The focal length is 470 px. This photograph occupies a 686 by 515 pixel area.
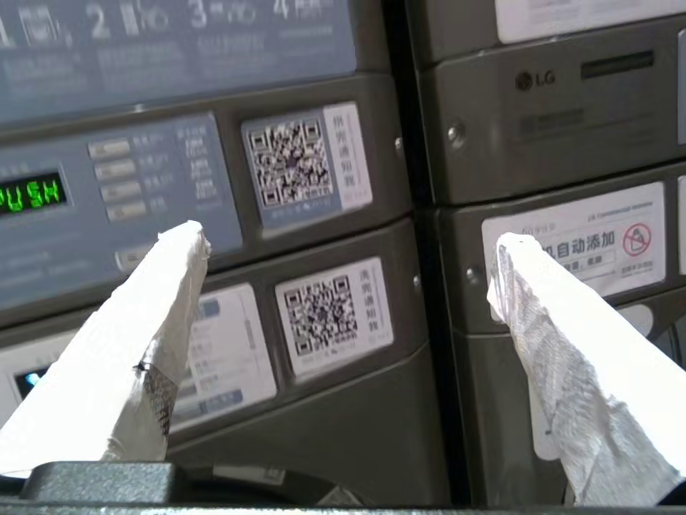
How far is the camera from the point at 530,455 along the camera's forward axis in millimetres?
502

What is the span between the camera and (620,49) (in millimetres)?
422

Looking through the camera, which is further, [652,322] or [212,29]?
[652,322]

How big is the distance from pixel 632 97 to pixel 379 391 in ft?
1.15

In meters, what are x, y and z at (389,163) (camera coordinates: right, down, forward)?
(0.040, -0.085, 0.425)

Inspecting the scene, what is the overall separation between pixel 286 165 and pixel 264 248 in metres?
0.07

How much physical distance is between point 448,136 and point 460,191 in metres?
0.05

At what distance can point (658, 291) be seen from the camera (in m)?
0.48

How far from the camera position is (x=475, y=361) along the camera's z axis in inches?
18.91

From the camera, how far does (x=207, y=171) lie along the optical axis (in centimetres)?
35.9

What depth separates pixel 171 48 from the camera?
0.34 metres

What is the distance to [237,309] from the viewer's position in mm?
389

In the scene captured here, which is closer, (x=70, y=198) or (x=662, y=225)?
(x=70, y=198)

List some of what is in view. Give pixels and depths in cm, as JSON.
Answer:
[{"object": "display reading PUSH", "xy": [27, 195], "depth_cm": 31.4}]

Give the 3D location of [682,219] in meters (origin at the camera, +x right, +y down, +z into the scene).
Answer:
(0.326, -0.036, 0.472)

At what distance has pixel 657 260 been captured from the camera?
1.550 ft

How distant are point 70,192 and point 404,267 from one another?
28.7 cm
